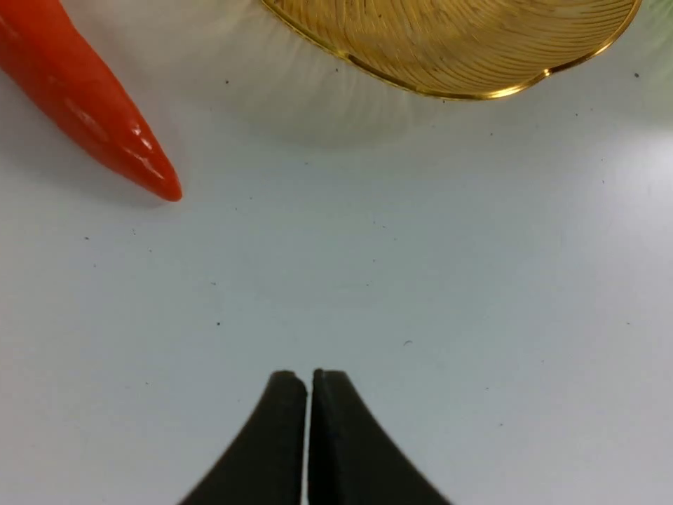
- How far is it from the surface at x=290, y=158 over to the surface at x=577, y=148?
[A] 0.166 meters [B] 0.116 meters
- [A] 0.166 meters
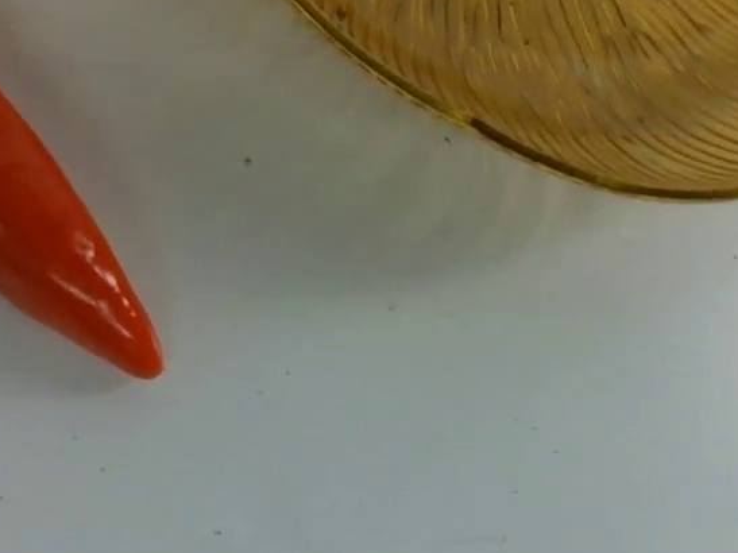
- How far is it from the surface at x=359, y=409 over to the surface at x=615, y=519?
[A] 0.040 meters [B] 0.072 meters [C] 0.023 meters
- [B] 0.072 meters
